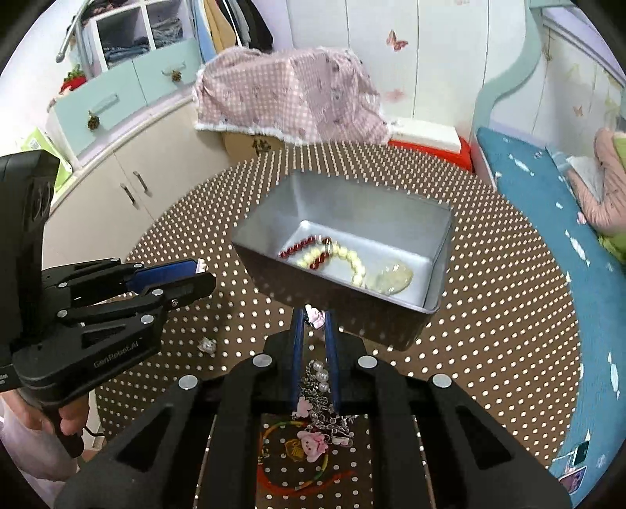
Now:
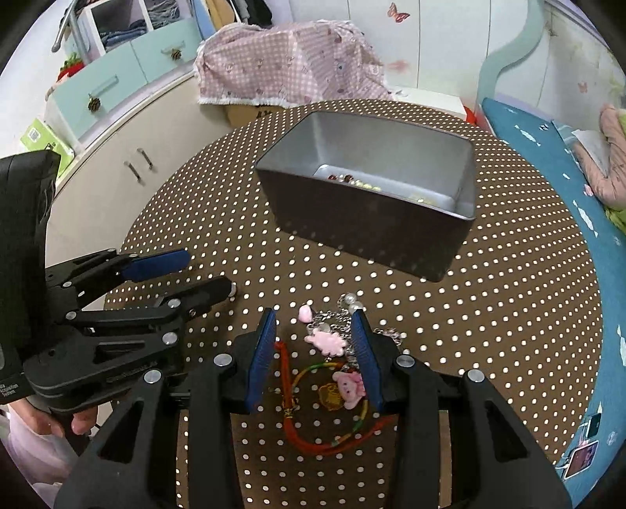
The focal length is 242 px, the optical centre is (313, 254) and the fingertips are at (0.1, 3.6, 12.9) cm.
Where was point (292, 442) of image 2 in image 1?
[262, 483]
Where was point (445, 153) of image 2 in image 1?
[424, 217]
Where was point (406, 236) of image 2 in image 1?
[372, 314]
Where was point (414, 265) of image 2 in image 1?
[383, 334]
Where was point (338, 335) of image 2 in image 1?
[304, 399]
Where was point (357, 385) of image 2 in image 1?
[318, 444]
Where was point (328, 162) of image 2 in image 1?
[308, 218]
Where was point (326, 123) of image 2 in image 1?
[307, 185]
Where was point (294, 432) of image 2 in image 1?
[264, 475]
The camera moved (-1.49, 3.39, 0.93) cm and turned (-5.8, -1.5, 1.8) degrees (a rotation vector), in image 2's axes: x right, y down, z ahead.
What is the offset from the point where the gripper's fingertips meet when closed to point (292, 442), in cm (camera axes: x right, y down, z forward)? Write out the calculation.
Match in image 1: (262, 483)
Lens distortion: too large to triangulate
Estimated depth ≈ 11.1 cm
Right of the camera ≈ -1.2 cm
Down from the camera ≈ 11.1 cm
From the fingertips = (right, down, depth) − fingertips = (-1.2, 11.1, 11.1) − (0.1, 3.6, 12.9) = (-1.3, 7.5, -1.8) cm
Would closing now pinch that exact spot? no
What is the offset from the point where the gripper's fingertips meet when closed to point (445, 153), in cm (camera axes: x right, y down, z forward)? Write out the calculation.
Match in image 1: (424, 217)
Lens distortion: too large to triangulate
Estimated depth ≈ 16.4 cm
Right of the camera ≈ 10.9 cm
Down from the camera ≈ -8.3 cm
From the fingertips = (right, down, depth) − fingertips = (10.9, -8.3, 16.4) − (0.1, 3.6, 12.9) = (10.8, -11.9, 3.5) cm
Would closing now pinch that exact spot? no
